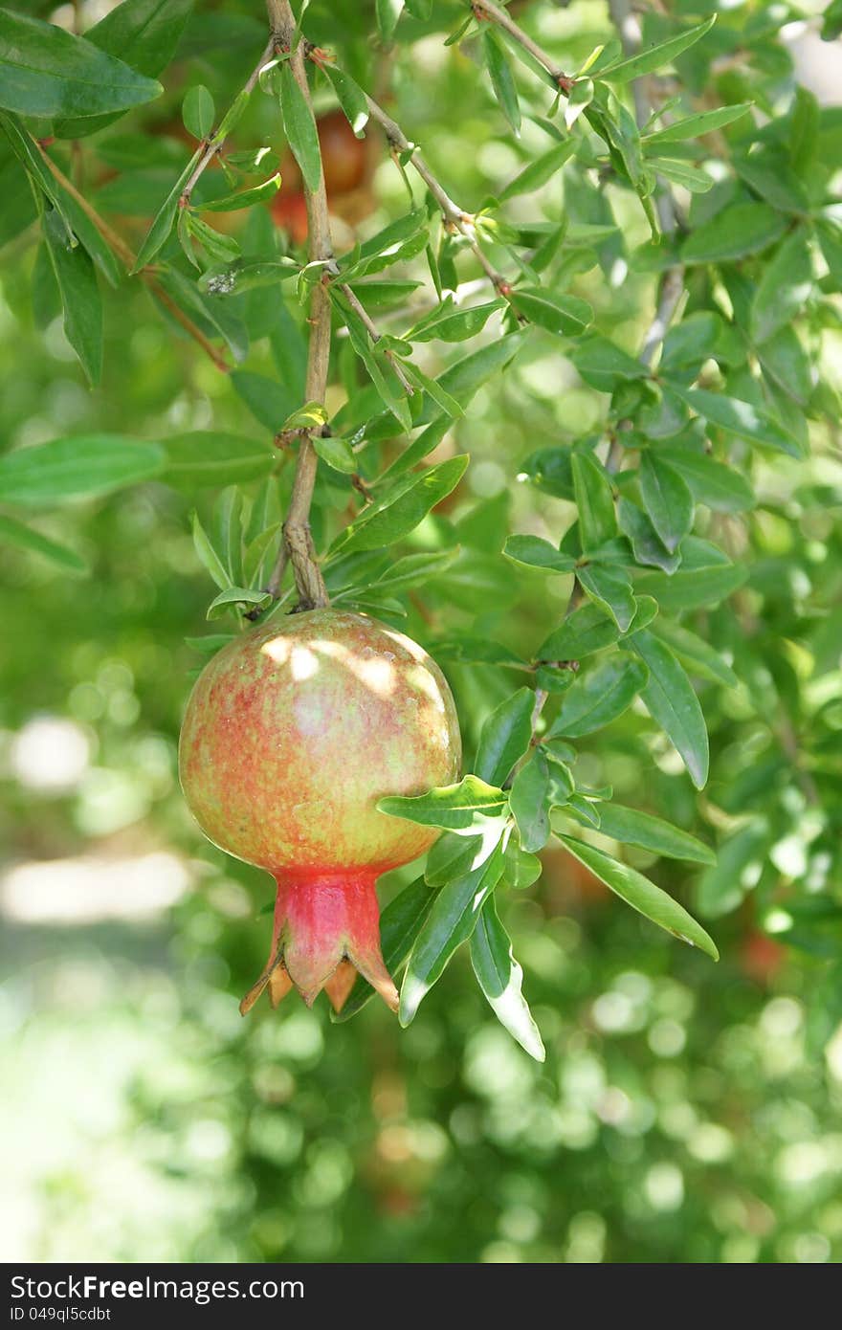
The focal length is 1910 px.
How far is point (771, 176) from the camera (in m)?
0.672
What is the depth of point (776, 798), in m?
0.766
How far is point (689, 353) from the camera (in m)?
0.626
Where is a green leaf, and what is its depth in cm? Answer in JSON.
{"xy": [451, 921], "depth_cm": 51.3}
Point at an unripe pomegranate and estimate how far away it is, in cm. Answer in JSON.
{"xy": [318, 781], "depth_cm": 49.2}
